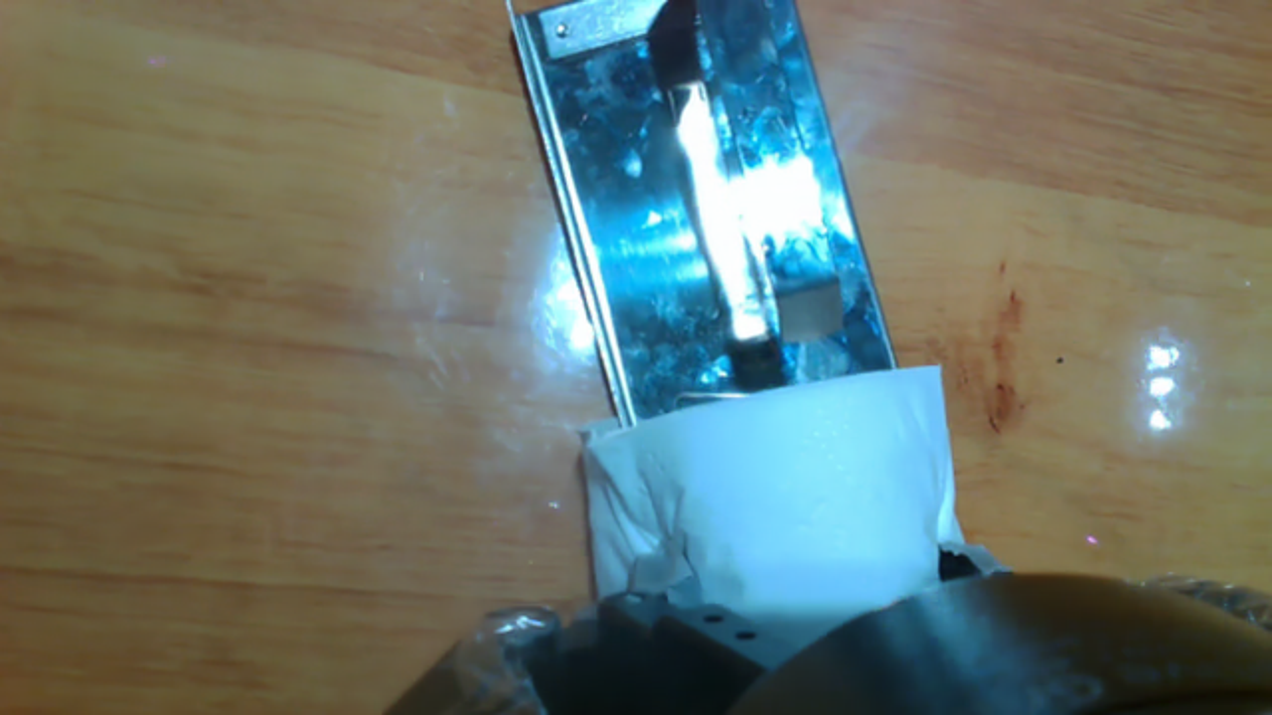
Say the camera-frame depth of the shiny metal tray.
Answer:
12.4 inches
